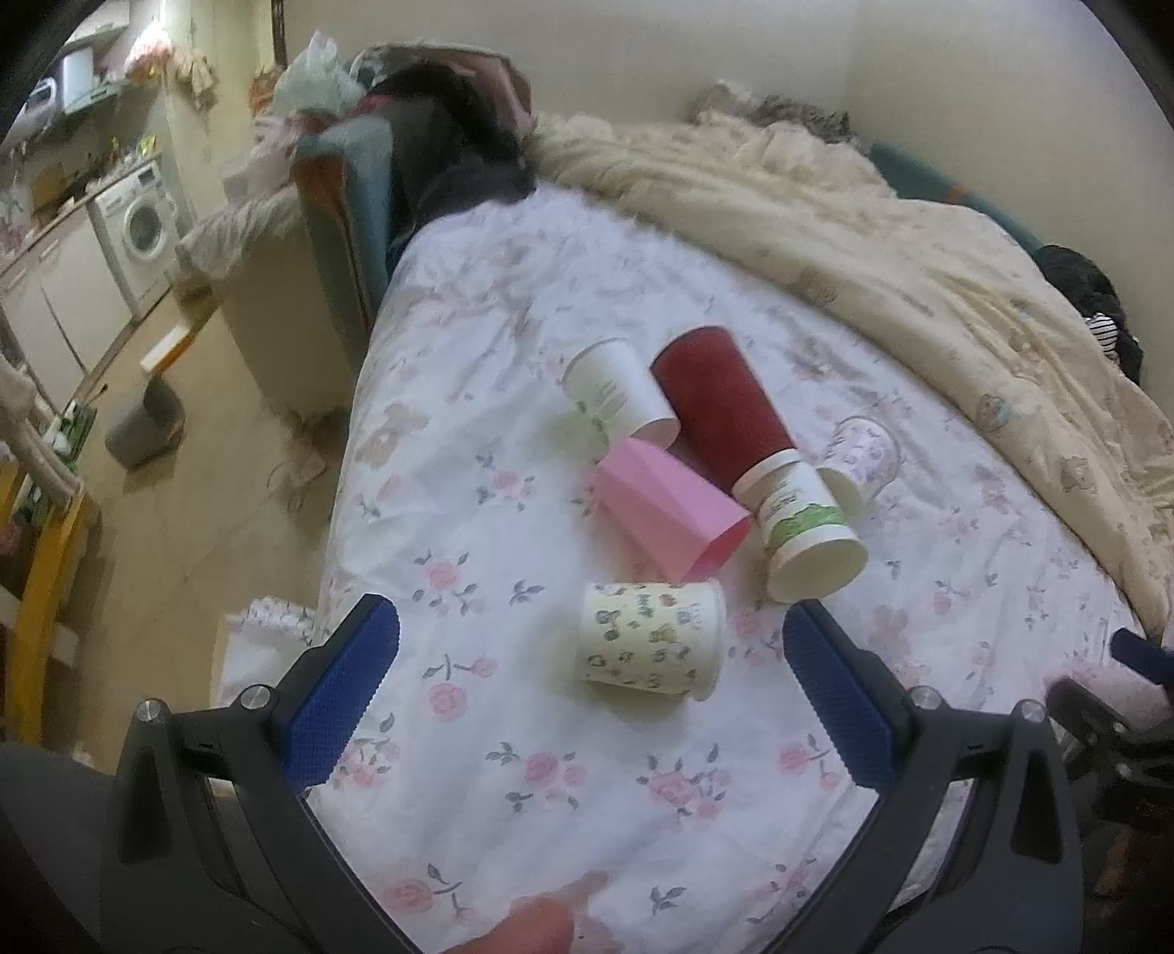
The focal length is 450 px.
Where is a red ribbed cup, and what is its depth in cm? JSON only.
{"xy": [731, 425], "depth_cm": 31.7}
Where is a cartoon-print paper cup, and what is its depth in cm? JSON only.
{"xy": [654, 637], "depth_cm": 20.8}
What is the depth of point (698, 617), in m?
0.210
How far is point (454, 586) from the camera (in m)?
0.265
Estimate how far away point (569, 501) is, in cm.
32.5
